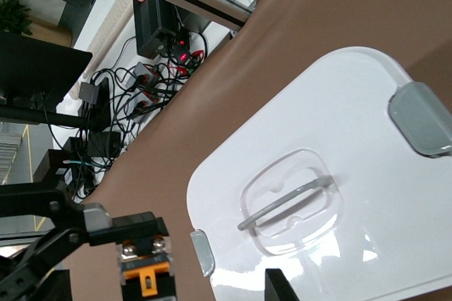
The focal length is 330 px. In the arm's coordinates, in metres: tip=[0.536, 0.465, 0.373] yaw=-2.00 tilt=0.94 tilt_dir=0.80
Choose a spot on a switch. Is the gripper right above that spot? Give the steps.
Switch: at (147, 291)
Going straight down, the gripper lands at: (364, 241)
Offset right in the image: about -0.033 m
Offset up in the image: about -0.015 m
Image right, in the arm's axes = (cos(yaw), sin(yaw)) = (cos(-2.00), sin(-2.00)) = (-0.416, -0.909)
Image up, in the arm's axes = (-sin(yaw), cos(yaw)) = (0.909, -0.416)
Move = offset right * image right + offset up * image up = -0.033 * (-0.416, -0.909) + (-0.015) * (0.909, -0.416) = (0.000, 0.036) m
New position = tip + move = (0.536, 0.465) + (0.000, 0.036) = (0.536, 0.501) m
Length of the move = sqrt(0.000^2 + 0.036^2) = 0.036 m
Lined up (within 0.02 m)? 0.036 >= 0.02, so no
